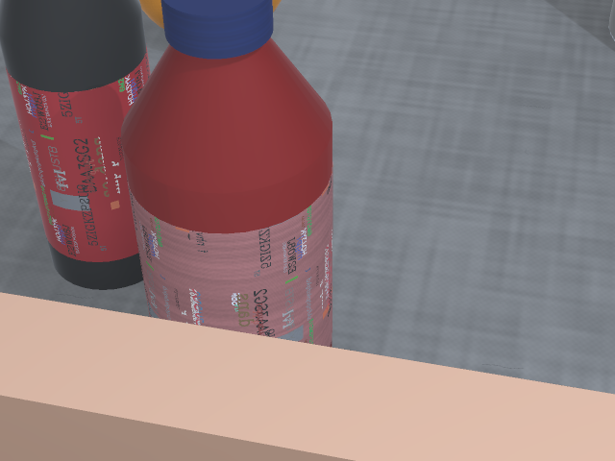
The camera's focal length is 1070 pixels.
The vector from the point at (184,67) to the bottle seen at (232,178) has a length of 0.033 m.
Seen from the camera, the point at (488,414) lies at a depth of 0.155 m.
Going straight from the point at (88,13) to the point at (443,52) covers 0.241 m.
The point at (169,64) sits 0.294 m from the camera.
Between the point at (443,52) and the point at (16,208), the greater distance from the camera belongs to the point at (443,52).
